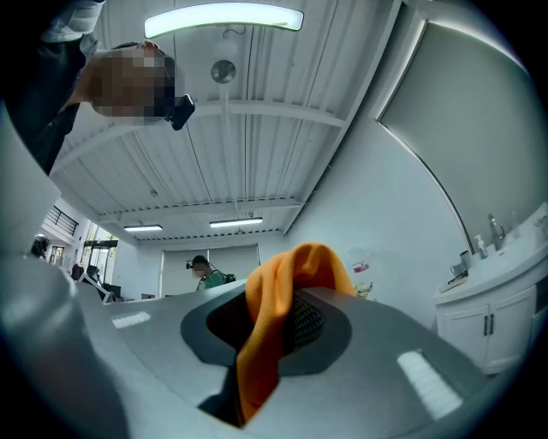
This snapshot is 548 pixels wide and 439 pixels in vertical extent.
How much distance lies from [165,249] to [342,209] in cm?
522.0

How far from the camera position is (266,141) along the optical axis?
1.607m

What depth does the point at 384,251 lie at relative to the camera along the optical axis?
115.3 centimetres

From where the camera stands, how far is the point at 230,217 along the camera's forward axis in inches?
124.57

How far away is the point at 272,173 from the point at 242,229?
2309mm

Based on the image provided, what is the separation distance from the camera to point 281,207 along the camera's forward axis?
2.756 metres

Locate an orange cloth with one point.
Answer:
[295, 261]

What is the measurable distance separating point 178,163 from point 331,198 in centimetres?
246.9

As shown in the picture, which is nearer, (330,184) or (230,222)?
(330,184)

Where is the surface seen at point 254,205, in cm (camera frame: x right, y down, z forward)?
(-39.8, -24.5, 266.6)

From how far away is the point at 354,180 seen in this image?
5.016 ft

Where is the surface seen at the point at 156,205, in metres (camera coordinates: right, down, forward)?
(-2.488, -0.248, 2.173)

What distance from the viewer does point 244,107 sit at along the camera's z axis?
101.3cm

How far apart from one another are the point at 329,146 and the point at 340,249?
5.245 feet

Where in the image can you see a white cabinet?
(490, 327)

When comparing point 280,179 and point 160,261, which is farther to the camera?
point 160,261

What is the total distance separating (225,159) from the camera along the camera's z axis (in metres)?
1.729

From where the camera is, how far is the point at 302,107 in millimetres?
1182

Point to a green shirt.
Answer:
[214, 280]

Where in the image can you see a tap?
(494, 231)

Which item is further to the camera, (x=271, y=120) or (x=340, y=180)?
(x=340, y=180)

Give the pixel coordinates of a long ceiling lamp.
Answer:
(224, 20)
